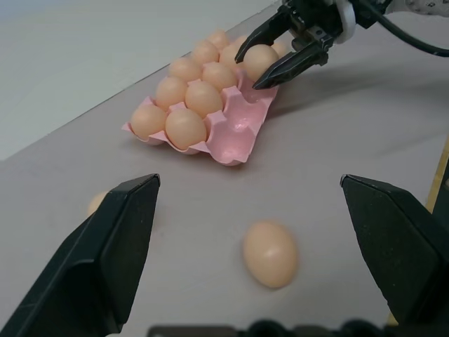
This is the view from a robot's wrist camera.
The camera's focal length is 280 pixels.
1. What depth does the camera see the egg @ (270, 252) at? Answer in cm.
18.6
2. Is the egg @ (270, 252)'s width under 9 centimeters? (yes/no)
Yes
